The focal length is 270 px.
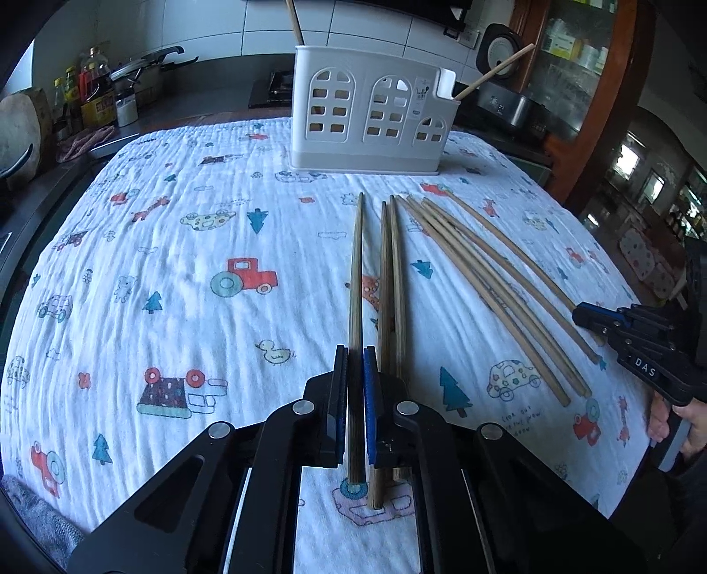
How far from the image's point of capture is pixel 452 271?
208 mm

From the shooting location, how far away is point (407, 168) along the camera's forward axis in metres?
0.310

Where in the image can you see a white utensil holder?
(371, 119)

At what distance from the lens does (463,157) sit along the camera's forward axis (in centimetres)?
41.3

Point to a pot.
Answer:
[146,66]

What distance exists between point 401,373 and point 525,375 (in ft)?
0.304

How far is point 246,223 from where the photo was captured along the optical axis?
208 millimetres

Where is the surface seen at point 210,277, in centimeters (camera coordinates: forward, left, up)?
(16.7, 9.9, 0.5)

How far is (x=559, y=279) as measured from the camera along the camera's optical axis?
23.3 centimetres

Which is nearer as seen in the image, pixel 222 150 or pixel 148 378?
pixel 148 378

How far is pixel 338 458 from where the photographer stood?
6.1cm

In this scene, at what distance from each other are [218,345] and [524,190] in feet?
1.587

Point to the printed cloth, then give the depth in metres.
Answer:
(177, 265), 0.169 metres

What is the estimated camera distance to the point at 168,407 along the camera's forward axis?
0.354 ft

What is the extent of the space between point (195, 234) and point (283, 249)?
0.079m

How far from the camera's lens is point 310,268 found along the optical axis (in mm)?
186

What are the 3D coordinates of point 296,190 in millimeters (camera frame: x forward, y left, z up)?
(251, 59, 93)

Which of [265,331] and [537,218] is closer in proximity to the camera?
[265,331]

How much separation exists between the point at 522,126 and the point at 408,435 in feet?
3.728

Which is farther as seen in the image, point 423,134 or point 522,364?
point 423,134
